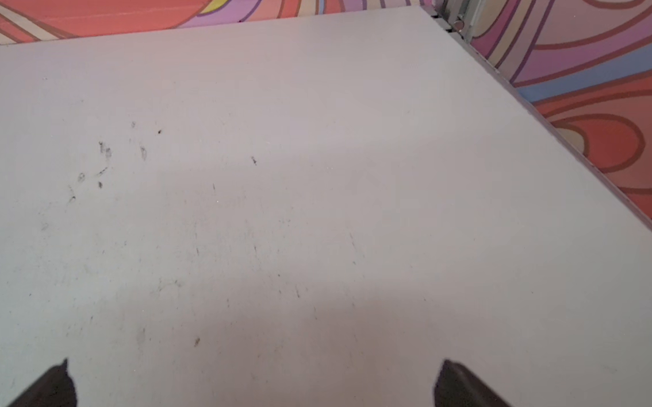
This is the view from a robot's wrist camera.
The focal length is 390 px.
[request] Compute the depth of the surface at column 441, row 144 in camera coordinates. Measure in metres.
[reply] The depth is 0.275 metres.
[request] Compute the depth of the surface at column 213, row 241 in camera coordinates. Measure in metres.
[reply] The depth is 0.205 metres.
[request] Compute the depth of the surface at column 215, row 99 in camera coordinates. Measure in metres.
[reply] The depth is 0.280 metres.
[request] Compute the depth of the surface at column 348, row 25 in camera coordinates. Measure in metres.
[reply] The depth is 0.368 metres.
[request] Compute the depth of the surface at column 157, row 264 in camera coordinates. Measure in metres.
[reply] The depth is 0.191 metres.
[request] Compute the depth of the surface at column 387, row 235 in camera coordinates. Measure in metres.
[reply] The depth is 0.222 metres.
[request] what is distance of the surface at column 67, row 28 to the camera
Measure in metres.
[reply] Its depth is about 0.339 metres.
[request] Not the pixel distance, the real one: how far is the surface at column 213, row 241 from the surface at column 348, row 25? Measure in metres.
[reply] My estimate is 0.257 metres.
